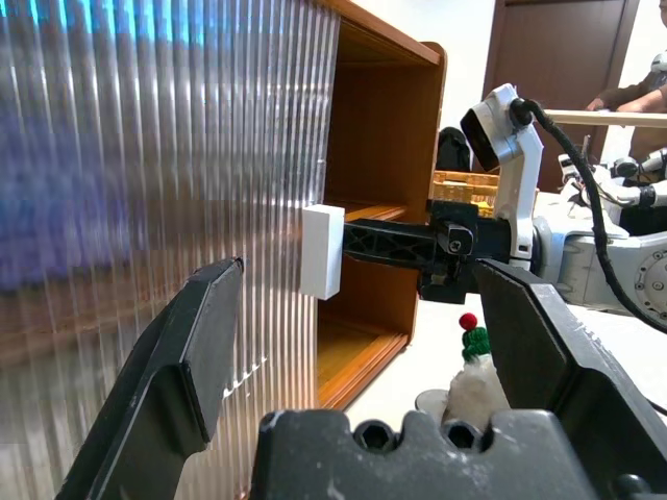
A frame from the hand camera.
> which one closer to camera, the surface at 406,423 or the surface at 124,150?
The surface at 406,423 is the nearer one.
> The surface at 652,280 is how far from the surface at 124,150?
Estimated: 29.4 cm.
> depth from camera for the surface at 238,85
19.8 cm, roughly.
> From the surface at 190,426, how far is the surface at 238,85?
Around 16.8 cm.
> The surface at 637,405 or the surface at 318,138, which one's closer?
The surface at 637,405 is the nearer one.
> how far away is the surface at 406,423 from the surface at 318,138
Around 22.0 cm, point to point.
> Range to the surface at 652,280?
It's 24.4 cm away.
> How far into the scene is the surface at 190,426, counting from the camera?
Roughly 7.3 cm.
